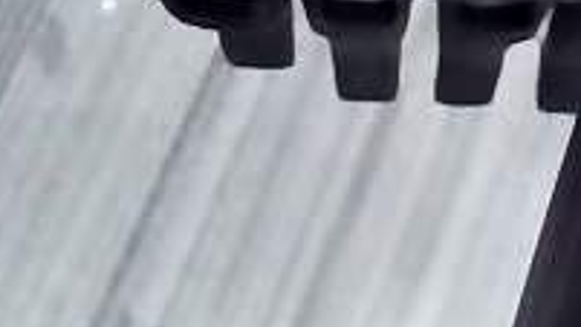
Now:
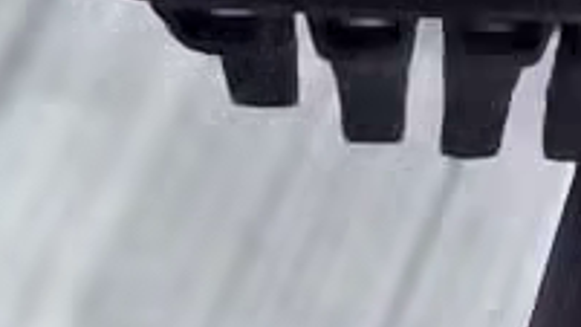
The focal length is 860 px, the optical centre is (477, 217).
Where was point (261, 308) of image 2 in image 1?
out of view
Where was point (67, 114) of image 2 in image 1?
[389, 231]
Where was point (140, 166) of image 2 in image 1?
[443, 271]
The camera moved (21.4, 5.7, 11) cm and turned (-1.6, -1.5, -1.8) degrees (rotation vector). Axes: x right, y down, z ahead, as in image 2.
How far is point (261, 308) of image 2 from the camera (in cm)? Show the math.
Match in image 1: out of view, so can't triangulate
Depth ~ 60.0 cm
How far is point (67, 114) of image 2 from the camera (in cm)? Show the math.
Match in image 1: (389, 231)
Lens distortion: small
Without the rotation = (389, 231) rotated by (1.6, 1.5, 1.8) degrees = (412, 205)
Shift in x = 412 - 67 = 345 px
Pixels from centre = 412 - 477 = -65 px
Depth = (focal length * move right - pixels from centre * move ahead) / shift = (860 * 21.4 - (-65) * 11) / 345 = (18404 - (-715)) / 345 = 19119 / 345 = 55.4 cm
